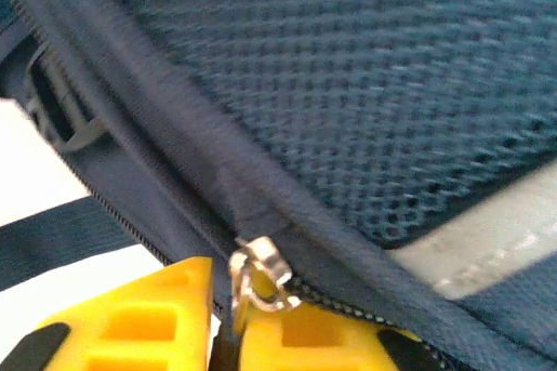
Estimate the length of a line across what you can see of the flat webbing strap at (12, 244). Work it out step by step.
Physical size ~ 2.4 cm
Opposite edges: (6, 224), (24, 281)
Size in the image = sqrt((24 - 6)**2 + (281 - 224)**2) = 60 px
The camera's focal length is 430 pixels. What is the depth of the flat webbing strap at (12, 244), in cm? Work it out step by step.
Depth = focal length * physical size / size in the image = 430 * 2.4 / 60 = 17.2 cm
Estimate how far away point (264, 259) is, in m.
0.06
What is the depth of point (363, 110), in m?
0.05
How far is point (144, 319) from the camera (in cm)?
7.1
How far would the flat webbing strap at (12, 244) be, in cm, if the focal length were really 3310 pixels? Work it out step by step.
Depth = focal length * physical size / size in the image = 3310 * 2.4 / 60 = 132.4 cm
